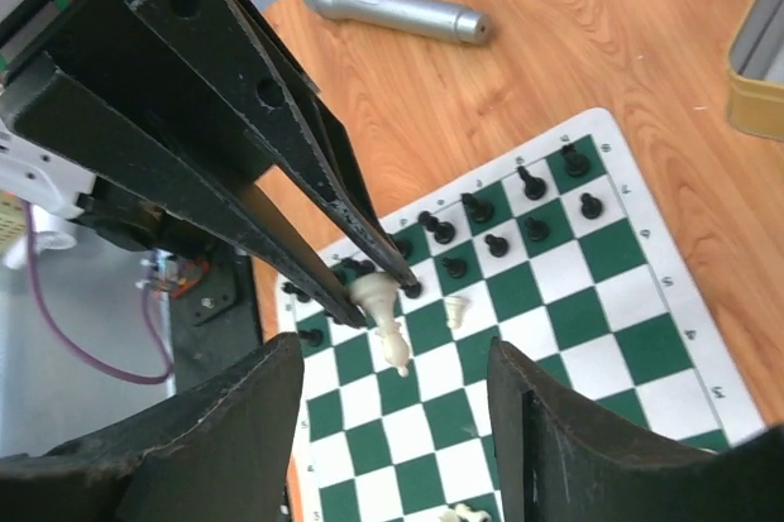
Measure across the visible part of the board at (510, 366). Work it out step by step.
Physical size ≈ 33.7 cm
Edges: (297, 480), (688, 272)
Size in pixels = √((688 − 297)² + (480 − 272)²) = 443 px
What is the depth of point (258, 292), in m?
0.54
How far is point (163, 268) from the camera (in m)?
0.60
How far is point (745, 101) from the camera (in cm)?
32.0
